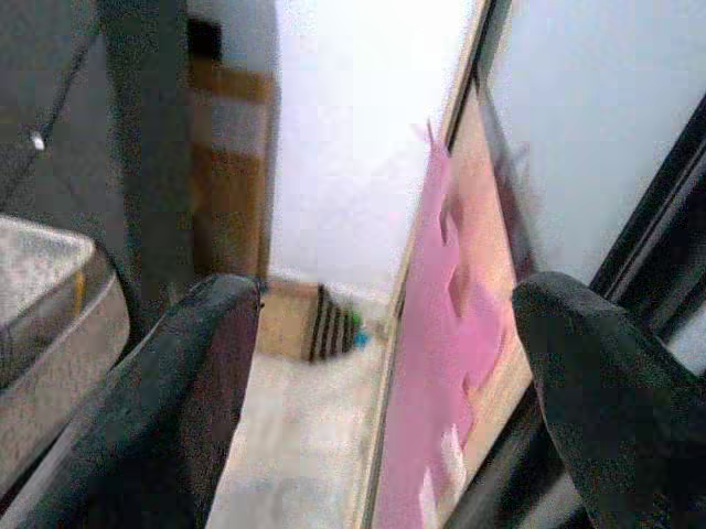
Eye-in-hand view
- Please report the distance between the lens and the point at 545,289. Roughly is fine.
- 9 centimeters.
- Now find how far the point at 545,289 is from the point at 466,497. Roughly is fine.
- 28 centimeters.
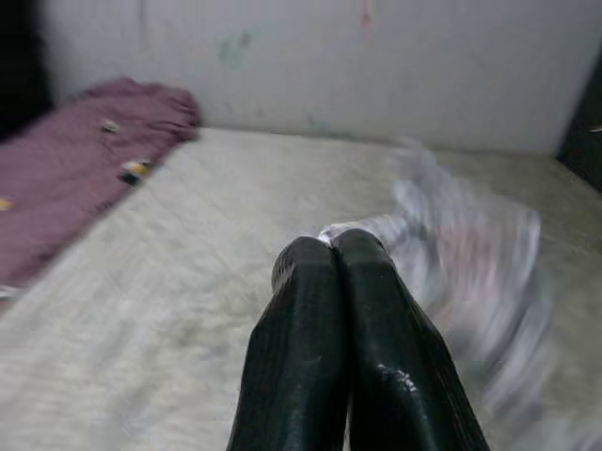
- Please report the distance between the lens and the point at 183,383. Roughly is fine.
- 52 centimeters.
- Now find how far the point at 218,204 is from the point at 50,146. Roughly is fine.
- 54 centimeters.
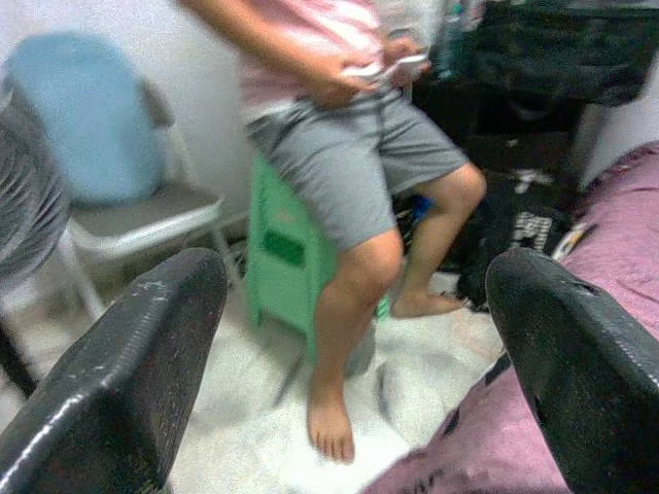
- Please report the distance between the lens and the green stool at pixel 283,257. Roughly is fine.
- 109 centimeters.
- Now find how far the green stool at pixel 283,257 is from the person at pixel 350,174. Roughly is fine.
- 36 centimeters.
